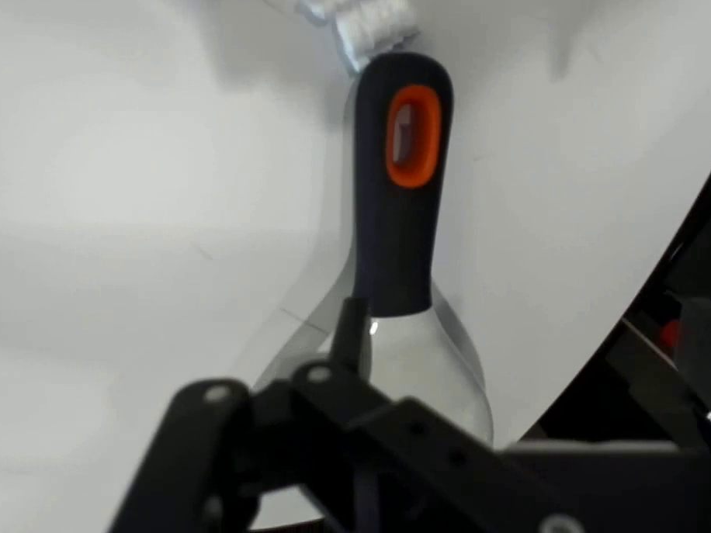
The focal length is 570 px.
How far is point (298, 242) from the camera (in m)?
0.24
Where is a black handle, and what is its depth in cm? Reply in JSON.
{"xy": [406, 80], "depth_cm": 19.3}
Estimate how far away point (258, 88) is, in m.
0.21
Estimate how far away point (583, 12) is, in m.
0.23
